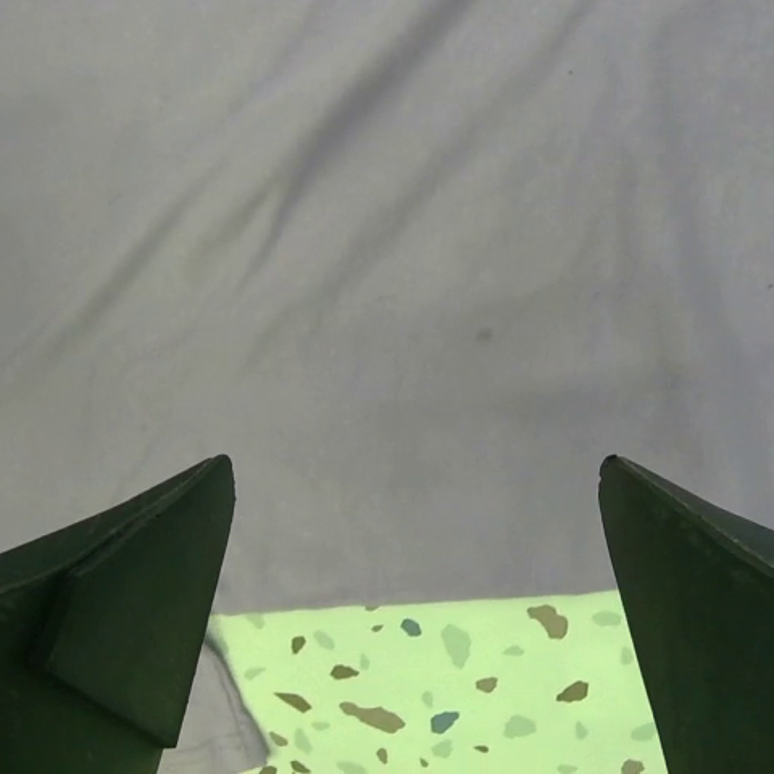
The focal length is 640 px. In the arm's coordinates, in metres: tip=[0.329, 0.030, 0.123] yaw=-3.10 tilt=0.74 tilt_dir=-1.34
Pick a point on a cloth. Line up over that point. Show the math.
Cloth: pixel (424, 257)
Where the gripper would land: (465, 400)
Error right in the image ≈ -0.017 m
Error up in the image ≈ 0.057 m
Image right, in the arm's axes = (cos(yaw), sin(yaw)) = (cos(-3.10), sin(-3.10)) = (-0.999, -0.042)
Image up, in the arm's axes = (-sin(yaw), cos(yaw)) = (0.042, -0.999)
Move = error right × image right + error up × image up = -0.017 × (-0.999, -0.042) + 0.057 × (0.042, -0.999) = (0.019, -0.056) m
Target = tip + move = (0.329, 0.030) + (0.019, -0.056) = (0.348, -0.026) m
Distance to move = √(0.019² + (-0.056)²) = 0.059 m
Lined up before the move (within 0.02 m)? 0.059 ≥ 0.02, so no
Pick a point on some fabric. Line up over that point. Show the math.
Fabric: pixel (499, 686)
Where the gripper would land: (465, 400)
Error right in the image ≈ 0.016 m
Error up in the image ≈ -0.131 m
Image right, in the arm's axes = (cos(yaw), sin(yaw)) = (cos(-3.10), sin(-3.10)) = (-0.999, -0.042)
Image up, in the arm's axes = (-sin(yaw), cos(yaw)) = (0.042, -0.999)
Move = error right × image right + error up × image up = 0.016 × (-0.999, -0.042) + (-0.131) × (0.042, -0.999) = (-0.021, 0.130) m
Target = tip + move = (0.329, 0.030) + (-0.021, 0.130) = (0.308, 0.160) m
Distance to move = √((-0.021)² + 0.130²) = 0.132 m
Lined up before the move (within 0.02 m)? 0.132 ≥ 0.02, so no
